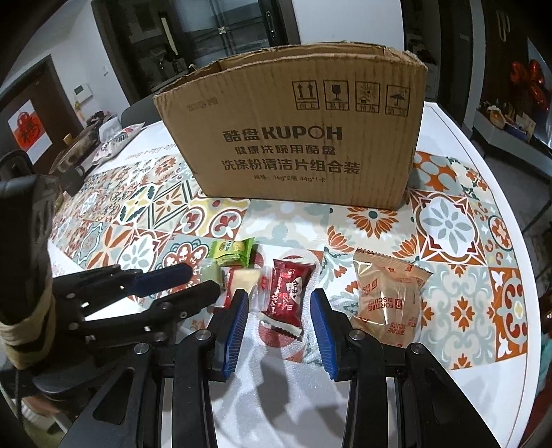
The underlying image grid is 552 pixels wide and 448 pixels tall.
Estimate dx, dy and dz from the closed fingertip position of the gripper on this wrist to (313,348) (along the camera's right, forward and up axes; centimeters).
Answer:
(2.4, 1.2, -4.6)

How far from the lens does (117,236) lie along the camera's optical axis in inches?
10.52

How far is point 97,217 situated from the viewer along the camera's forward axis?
12.82 inches

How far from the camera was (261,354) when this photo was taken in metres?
0.145

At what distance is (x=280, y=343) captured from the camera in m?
0.148

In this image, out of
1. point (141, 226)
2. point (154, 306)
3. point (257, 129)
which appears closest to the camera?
point (154, 306)

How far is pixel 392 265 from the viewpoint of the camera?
0.133 metres

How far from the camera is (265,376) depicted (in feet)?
0.440

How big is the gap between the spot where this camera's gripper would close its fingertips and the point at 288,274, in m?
0.033

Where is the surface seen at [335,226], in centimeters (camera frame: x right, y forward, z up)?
(5.5, 20.0, 1.0)

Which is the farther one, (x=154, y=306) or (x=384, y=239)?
(x=384, y=239)

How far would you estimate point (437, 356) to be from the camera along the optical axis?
112 mm

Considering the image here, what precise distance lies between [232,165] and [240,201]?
0.054 metres

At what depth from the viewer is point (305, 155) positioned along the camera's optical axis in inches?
6.70

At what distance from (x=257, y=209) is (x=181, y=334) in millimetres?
152

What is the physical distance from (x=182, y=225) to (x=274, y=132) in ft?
0.530

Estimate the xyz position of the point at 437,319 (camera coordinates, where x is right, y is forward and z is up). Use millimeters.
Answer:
(129, 128, -67)

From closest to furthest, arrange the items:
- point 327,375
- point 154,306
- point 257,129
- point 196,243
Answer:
point 154,306, point 327,375, point 257,129, point 196,243

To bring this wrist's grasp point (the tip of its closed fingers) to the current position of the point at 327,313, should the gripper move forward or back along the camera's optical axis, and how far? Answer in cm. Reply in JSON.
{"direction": "back", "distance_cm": 3.6}

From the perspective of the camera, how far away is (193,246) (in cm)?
22.0

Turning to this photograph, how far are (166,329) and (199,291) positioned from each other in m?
0.043

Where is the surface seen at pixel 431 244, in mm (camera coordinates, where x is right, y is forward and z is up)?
(146, 167, -7)

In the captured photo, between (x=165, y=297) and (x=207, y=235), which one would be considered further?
(x=207, y=235)

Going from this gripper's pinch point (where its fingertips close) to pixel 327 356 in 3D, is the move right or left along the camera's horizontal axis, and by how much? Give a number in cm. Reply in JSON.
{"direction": "right", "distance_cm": 1.9}

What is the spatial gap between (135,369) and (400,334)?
0.448 feet

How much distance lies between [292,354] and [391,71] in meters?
0.207

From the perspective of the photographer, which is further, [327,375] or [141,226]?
[141,226]
